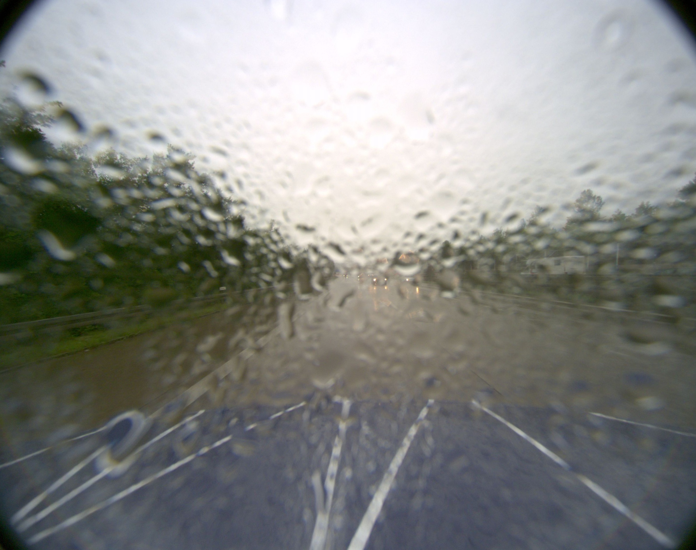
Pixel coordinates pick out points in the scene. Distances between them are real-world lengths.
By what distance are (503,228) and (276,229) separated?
74.5 metres

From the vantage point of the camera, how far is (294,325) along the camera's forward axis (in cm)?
821

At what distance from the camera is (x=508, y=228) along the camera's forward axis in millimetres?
75903

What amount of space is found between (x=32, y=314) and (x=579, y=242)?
56342mm

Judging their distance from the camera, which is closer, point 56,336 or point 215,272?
point 56,336

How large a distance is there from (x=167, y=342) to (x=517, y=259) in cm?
6236

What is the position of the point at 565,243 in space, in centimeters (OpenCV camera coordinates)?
(3648, -581, 4130)

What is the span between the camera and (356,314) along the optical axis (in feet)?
31.5

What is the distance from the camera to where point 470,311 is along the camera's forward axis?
31.1 ft

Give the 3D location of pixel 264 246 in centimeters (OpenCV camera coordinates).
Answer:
(-1025, -375, 2958)

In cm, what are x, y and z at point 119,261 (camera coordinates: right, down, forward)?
(-1189, -86, 1266)

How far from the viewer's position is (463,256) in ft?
255

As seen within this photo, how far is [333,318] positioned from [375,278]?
25.5m

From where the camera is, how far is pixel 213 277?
65.7ft

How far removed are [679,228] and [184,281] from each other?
48.0 metres

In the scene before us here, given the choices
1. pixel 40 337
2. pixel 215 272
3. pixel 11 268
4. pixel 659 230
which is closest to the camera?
pixel 40 337

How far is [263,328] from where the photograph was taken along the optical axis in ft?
25.5

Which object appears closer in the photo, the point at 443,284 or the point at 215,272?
the point at 215,272

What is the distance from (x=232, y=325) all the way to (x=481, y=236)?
7642 centimetres

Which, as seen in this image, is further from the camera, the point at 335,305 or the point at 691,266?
the point at 691,266

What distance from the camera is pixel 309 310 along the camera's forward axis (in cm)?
1108

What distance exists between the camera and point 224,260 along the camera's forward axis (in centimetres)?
1955

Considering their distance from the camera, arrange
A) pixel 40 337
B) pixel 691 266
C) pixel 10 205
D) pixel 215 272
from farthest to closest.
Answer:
pixel 691 266, pixel 215 272, pixel 10 205, pixel 40 337
